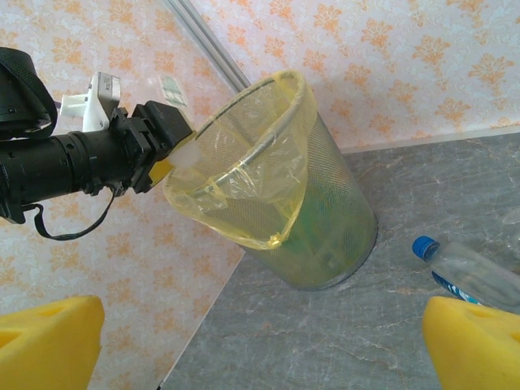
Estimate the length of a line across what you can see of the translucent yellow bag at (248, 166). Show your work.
Actual size ≈ 24.2 cm
Edges: (215, 229), (298, 73)
Apparent size = √((298 - 215)² + (229 - 73)²) = 177 px
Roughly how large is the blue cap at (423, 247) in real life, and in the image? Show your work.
Actual size ≈ 2.9 cm
Edges: (416, 255), (431, 239)
Apparent size = √((431 - 416)² + (255 - 239)²) = 22 px
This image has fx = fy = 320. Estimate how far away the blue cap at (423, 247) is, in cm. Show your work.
Distance = focal length · actual size / apparent size = 320 · 2.9 / 22 = 42.2 cm
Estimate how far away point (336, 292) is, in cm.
50.8
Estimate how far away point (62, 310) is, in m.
0.079
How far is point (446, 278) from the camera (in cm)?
37.3
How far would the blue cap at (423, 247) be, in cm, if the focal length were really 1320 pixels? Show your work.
Distance = focal length · actual size / apparent size = 1320 · 2.9 / 22 = 174.0 cm
